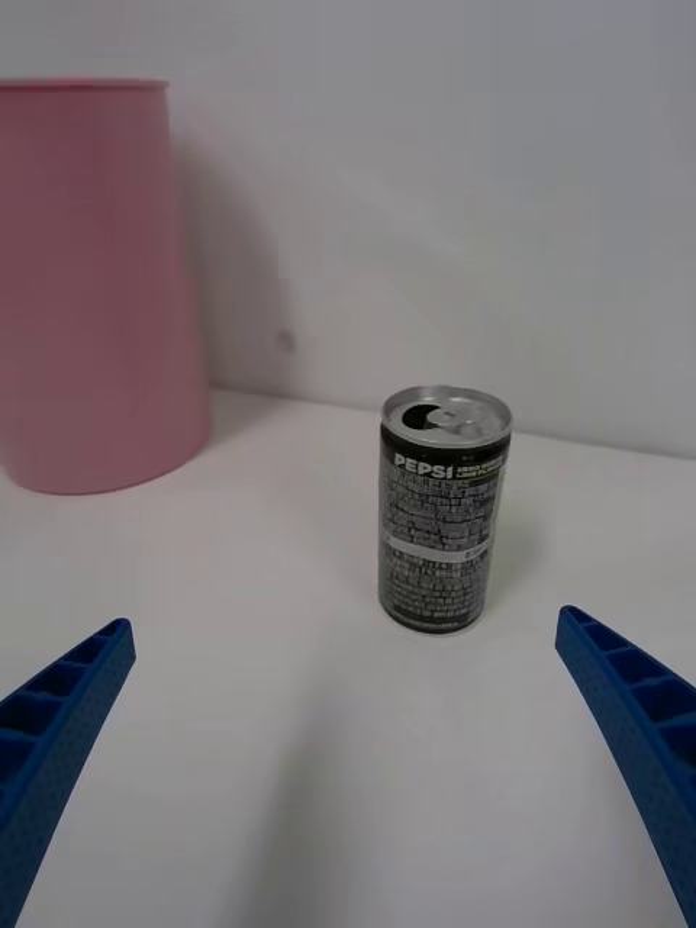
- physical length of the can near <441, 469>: 4.3 in
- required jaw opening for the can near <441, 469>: 1.9 in
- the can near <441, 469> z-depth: 8.4 in
